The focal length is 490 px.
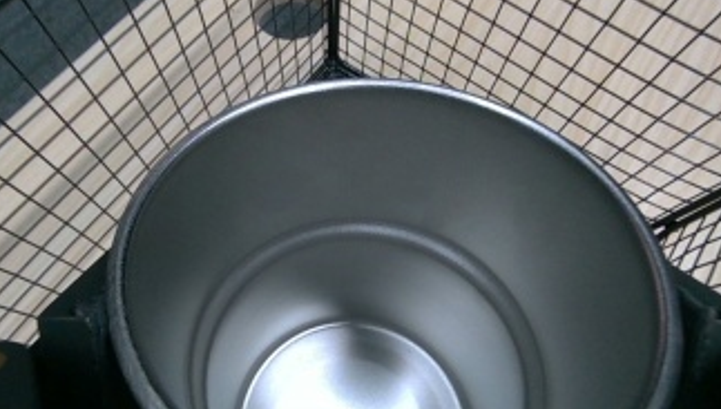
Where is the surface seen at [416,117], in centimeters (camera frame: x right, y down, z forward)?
(1.0, -1.6, 8.8)

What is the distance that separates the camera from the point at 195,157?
0.074 m

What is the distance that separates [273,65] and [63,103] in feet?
0.427

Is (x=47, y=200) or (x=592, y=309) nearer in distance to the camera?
(x=592, y=309)

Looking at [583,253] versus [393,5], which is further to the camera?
[393,5]

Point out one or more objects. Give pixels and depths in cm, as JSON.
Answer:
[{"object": "shiny steel cup", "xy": [389, 224], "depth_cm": 10.4}]

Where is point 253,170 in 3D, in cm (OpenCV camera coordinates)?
(-1.9, -0.6, 8.6)

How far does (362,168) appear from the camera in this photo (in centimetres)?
9.5

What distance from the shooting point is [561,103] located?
1.022ft

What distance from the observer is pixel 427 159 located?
3.68 inches

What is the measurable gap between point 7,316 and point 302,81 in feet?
0.669

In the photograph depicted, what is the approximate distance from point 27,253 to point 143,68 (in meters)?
0.130

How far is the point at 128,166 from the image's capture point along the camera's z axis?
27.0cm

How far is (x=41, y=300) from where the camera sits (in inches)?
9.41

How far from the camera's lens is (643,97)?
12.48 inches

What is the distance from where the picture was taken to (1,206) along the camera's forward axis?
256mm

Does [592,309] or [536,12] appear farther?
[536,12]

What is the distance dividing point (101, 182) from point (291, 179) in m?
0.220
